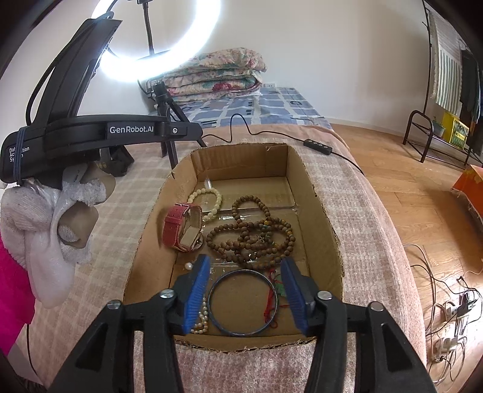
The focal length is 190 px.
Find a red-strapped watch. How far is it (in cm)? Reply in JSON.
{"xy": [181, 231], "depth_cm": 19.6}
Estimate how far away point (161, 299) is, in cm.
7.3
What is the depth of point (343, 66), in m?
1.027
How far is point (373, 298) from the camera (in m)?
0.151
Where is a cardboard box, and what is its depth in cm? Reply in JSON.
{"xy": [270, 172], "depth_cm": 30.3}
